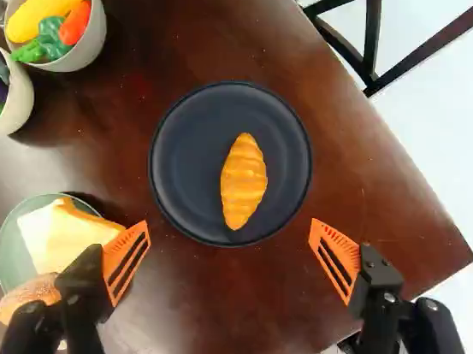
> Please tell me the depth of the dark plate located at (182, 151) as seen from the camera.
34.0 centimeters
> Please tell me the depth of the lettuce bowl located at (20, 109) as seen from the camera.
33.7 centimeters
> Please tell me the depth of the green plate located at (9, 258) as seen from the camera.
37.2 centimeters
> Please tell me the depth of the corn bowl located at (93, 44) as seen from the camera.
32.0 centimeters
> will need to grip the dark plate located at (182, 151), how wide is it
25.6 centimeters
